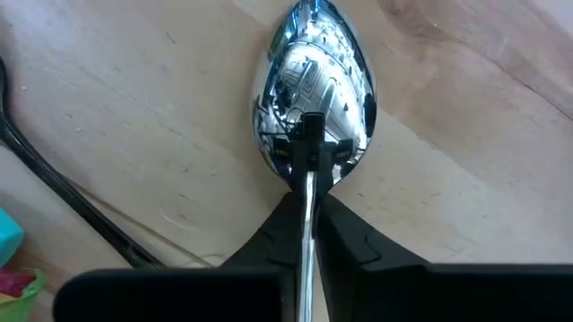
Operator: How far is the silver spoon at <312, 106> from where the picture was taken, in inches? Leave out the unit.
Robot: 3.5
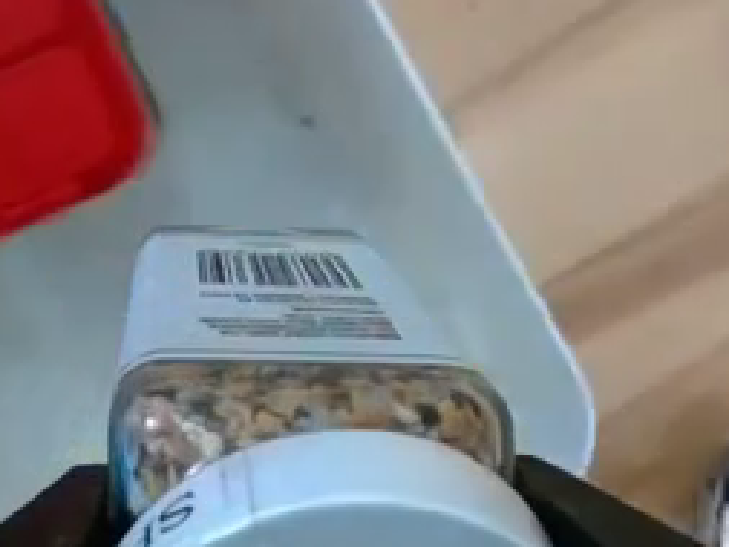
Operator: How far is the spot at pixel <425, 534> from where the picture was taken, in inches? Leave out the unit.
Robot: 2.9
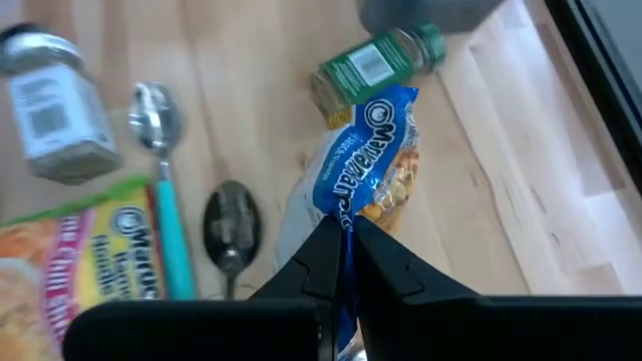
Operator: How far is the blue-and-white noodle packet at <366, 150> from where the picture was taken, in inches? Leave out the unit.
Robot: 4.4
